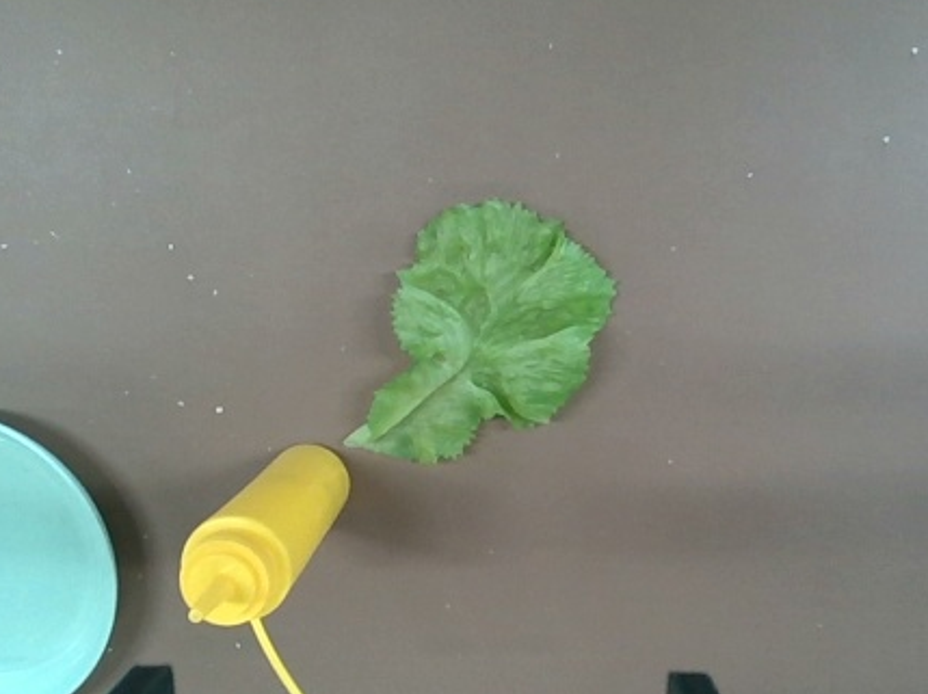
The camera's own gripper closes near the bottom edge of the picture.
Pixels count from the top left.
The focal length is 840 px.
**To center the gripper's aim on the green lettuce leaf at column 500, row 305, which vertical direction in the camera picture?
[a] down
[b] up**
b

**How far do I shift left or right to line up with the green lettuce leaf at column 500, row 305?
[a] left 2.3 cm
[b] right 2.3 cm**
b

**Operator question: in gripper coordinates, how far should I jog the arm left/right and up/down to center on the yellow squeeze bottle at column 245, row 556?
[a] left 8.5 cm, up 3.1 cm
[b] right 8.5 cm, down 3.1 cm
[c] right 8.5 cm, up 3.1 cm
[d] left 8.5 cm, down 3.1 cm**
d

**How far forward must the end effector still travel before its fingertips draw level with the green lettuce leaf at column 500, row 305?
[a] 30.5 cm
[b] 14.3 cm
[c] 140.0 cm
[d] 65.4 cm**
a

